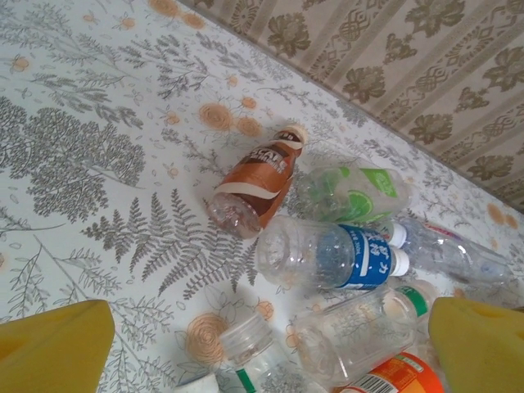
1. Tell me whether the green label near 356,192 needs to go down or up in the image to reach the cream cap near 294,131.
up
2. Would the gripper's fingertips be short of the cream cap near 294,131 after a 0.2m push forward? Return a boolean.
True
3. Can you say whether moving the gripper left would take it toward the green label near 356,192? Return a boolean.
False
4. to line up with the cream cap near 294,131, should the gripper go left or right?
right
